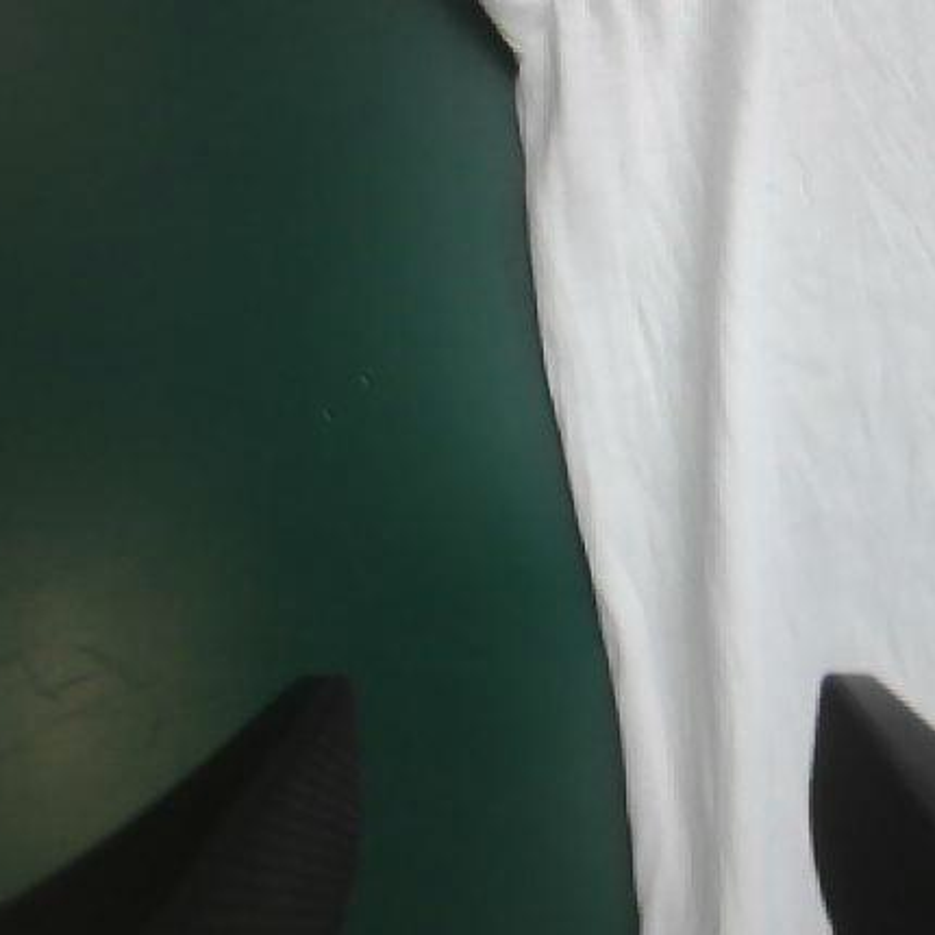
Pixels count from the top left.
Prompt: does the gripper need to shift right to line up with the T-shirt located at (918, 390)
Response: Yes

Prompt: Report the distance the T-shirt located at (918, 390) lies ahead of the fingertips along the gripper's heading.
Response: Along the gripper's pointing direction, the T-shirt located at (918, 390) lies ahead of the fingertips by 17.3cm.

